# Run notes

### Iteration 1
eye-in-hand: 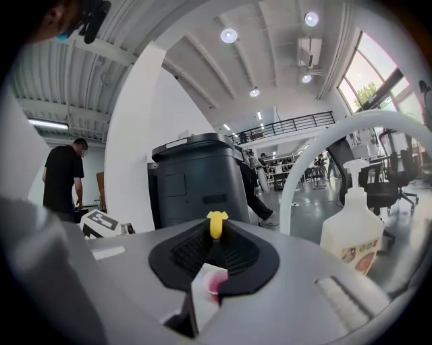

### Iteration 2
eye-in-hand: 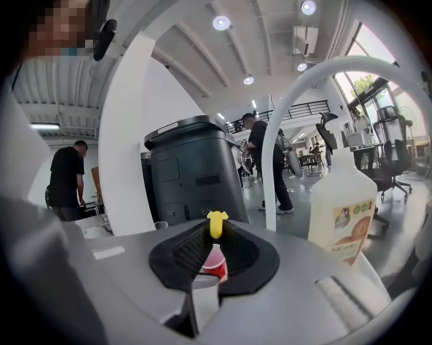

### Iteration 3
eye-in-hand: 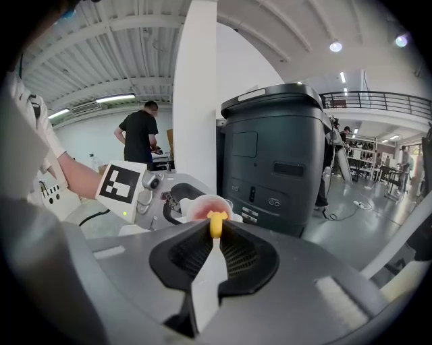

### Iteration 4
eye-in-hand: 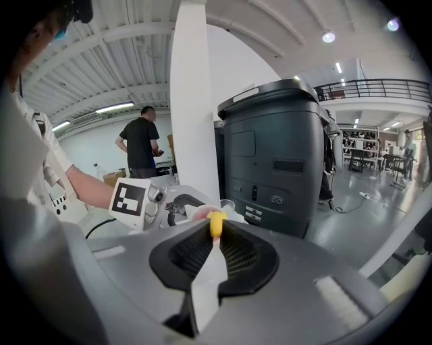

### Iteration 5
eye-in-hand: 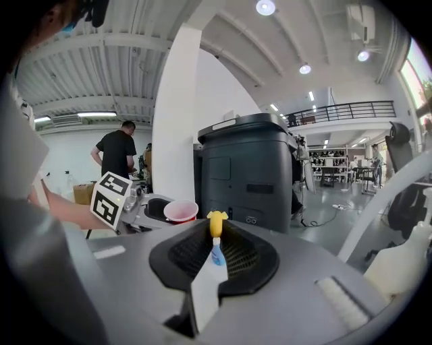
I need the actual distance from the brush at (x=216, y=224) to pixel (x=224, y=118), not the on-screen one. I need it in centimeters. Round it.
211
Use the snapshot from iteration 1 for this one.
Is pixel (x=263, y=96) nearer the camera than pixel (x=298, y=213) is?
no
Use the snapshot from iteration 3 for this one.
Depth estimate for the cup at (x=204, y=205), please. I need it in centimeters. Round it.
18
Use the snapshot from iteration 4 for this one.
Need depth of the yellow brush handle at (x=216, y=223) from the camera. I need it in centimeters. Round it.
9
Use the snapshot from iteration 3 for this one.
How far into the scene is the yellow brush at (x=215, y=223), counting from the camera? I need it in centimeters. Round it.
9
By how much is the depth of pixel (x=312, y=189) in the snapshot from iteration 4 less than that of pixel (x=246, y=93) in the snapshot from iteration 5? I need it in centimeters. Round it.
214
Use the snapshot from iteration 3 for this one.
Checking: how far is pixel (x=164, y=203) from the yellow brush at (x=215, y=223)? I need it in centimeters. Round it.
11
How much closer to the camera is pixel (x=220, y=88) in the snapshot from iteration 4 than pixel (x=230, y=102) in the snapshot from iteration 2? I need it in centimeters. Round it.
376
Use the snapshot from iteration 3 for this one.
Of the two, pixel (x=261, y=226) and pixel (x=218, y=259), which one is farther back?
pixel (x=261, y=226)
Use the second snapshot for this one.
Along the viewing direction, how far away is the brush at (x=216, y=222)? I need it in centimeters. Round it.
9
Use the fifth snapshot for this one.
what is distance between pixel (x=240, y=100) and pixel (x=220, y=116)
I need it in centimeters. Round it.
93
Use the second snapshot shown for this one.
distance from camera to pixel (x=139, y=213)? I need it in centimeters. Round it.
47
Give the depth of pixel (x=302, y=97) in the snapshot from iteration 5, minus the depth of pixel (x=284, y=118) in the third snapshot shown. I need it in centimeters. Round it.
300
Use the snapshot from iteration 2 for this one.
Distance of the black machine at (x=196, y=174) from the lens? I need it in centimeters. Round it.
51
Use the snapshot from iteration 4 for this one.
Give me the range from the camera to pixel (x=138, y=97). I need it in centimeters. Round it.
206
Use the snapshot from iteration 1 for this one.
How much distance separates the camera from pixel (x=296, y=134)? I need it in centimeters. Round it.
434
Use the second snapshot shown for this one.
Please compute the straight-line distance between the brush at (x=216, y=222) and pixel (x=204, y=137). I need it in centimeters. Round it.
48
